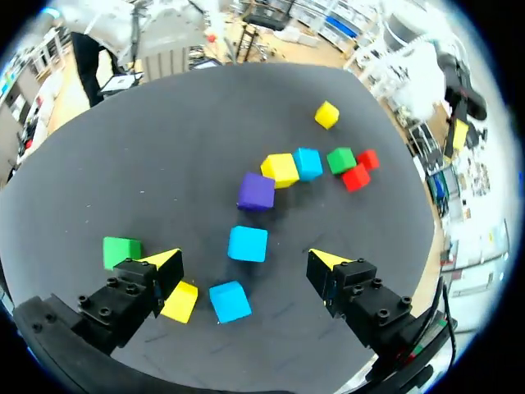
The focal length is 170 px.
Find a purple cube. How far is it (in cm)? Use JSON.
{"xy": [257, 188], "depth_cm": 16.7}
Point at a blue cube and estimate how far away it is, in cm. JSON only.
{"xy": [228, 299], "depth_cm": 12.9}
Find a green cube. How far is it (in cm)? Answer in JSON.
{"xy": [341, 160], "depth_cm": 22.3}
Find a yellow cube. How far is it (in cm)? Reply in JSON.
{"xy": [277, 167], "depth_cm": 18.2}
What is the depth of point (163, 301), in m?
0.073
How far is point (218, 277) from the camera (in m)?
0.159
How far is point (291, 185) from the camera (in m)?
0.215
